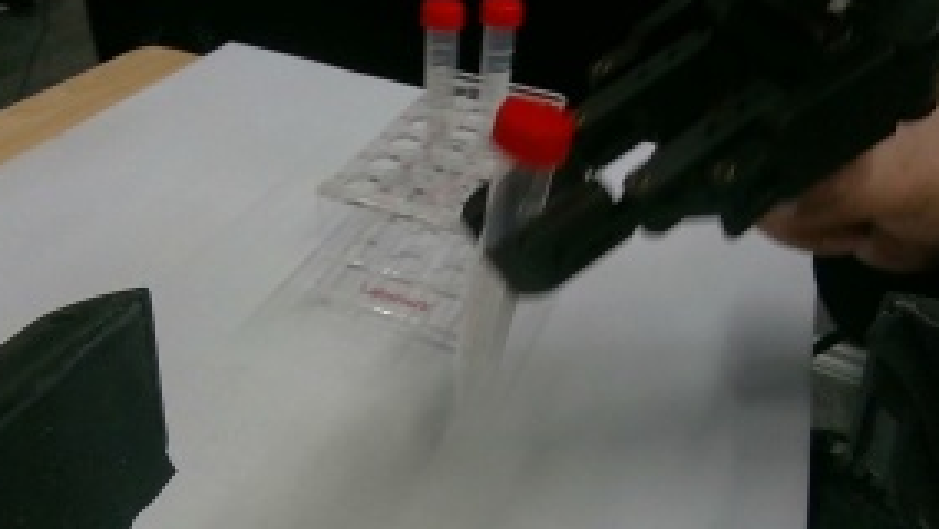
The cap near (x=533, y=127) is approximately 2.1 cm in width.
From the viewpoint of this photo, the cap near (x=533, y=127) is 18.9 cm away.
